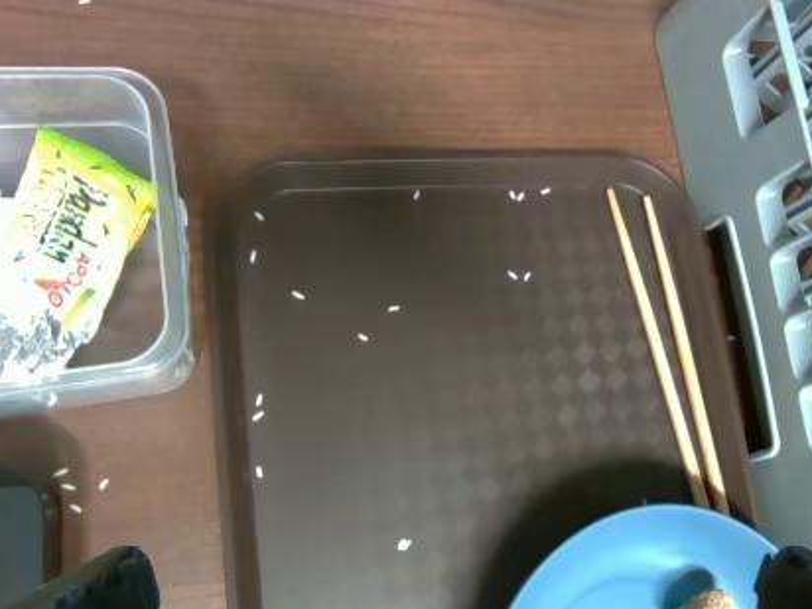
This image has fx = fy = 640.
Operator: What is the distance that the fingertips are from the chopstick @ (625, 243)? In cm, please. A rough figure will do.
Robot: 35 cm
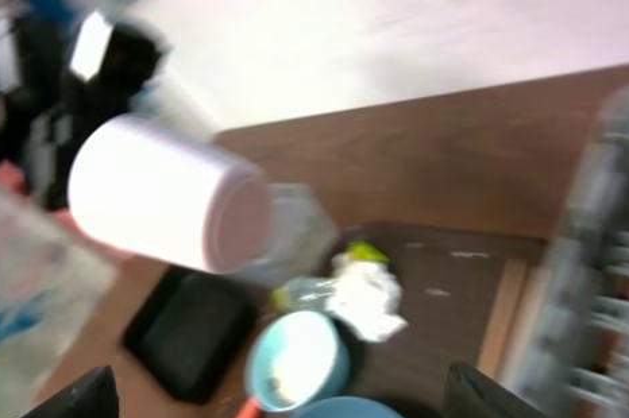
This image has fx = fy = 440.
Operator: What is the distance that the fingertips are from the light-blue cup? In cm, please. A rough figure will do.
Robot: 45 cm
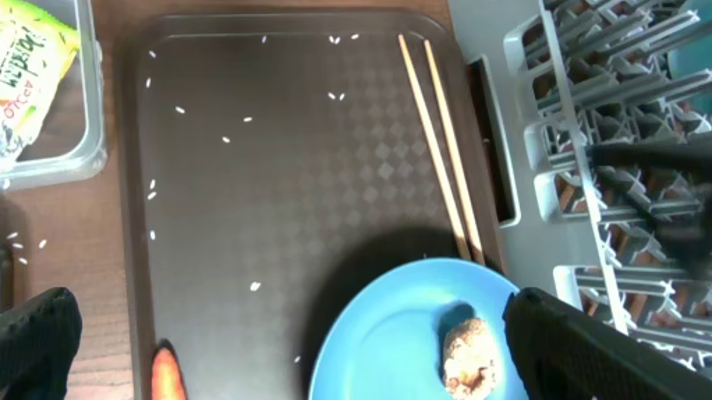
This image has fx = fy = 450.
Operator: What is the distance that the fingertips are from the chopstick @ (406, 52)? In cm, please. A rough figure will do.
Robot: 35 cm
